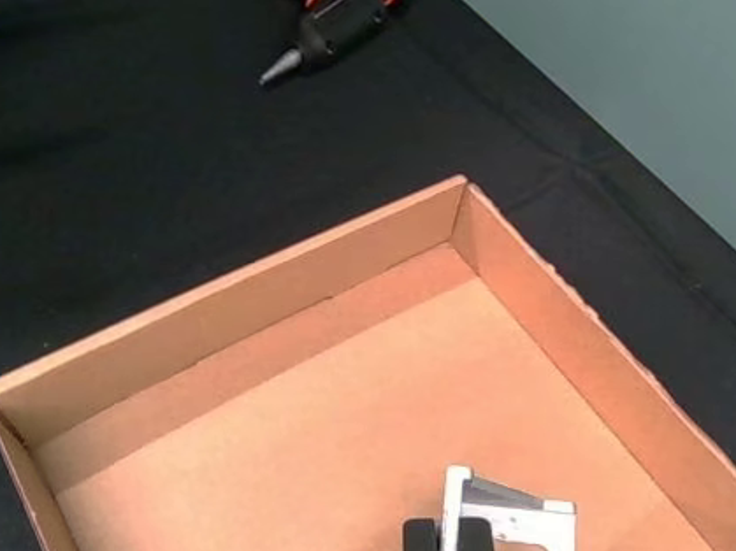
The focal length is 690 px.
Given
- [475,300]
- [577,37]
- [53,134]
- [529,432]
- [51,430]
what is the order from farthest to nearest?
[577,37] → [53,134] → [475,300] → [529,432] → [51,430]

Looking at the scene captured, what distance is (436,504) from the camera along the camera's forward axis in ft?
0.835

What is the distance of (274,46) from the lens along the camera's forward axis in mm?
399

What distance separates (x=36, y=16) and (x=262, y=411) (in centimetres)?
27.1

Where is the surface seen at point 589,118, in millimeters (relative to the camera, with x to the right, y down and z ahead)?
(127, -90, 393)

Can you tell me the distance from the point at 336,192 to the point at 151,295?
10.2 centimetres

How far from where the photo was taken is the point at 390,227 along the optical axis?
0.291 m

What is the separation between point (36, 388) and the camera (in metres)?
0.231

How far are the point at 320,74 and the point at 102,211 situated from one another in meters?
0.144

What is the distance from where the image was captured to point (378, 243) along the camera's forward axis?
29.4cm

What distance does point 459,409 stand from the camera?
0.915 ft

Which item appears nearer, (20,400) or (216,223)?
(20,400)

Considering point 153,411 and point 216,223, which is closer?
point 153,411

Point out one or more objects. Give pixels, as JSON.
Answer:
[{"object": "angle iron", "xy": [522, 546]}]

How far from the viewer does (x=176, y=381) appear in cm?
27.2

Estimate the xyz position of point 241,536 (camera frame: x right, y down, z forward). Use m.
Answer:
(-0.044, 0.091, 0.241)

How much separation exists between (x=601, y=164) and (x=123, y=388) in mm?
266

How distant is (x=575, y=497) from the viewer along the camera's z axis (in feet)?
0.863
